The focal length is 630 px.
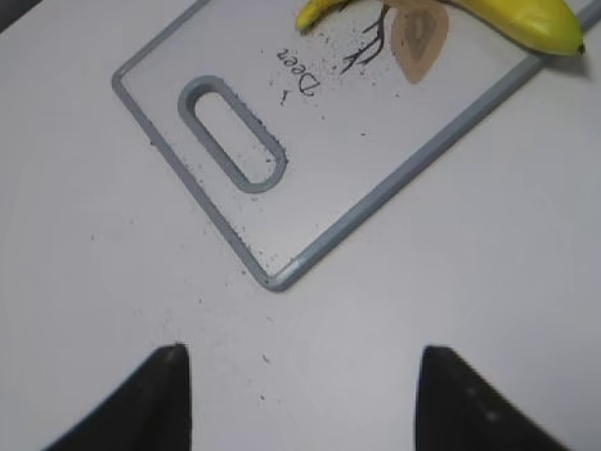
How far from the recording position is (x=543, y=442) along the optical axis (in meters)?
0.09

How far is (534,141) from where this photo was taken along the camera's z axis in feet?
1.26

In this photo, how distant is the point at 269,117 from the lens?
1.436 feet

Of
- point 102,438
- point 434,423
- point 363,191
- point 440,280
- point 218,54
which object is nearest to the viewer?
point 102,438

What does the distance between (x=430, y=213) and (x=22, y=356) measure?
296 millimetres

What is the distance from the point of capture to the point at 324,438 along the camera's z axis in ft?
1.19

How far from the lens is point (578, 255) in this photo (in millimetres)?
355

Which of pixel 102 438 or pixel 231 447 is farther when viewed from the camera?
pixel 231 447

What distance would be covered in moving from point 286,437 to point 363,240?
0.13 meters

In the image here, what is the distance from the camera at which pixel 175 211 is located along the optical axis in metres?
0.44

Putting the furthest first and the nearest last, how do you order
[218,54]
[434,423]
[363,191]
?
[218,54] → [363,191] → [434,423]

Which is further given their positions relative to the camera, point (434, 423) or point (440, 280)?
point (440, 280)

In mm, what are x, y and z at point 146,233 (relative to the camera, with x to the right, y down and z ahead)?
(-109, 6, 444)

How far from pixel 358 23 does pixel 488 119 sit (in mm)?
115

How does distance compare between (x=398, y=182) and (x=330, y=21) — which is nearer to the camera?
(x=398, y=182)

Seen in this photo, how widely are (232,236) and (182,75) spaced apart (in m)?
0.14

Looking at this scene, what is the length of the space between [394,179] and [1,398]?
305mm

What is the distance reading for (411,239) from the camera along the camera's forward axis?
387 millimetres

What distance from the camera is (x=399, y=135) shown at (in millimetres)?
404

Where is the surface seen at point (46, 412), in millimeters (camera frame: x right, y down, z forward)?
(-169, 125, 422)

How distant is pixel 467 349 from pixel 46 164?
34.1 centimetres

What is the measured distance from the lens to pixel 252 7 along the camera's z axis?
473 millimetres

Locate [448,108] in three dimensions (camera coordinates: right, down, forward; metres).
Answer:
(0.093, -0.073, 0.400)
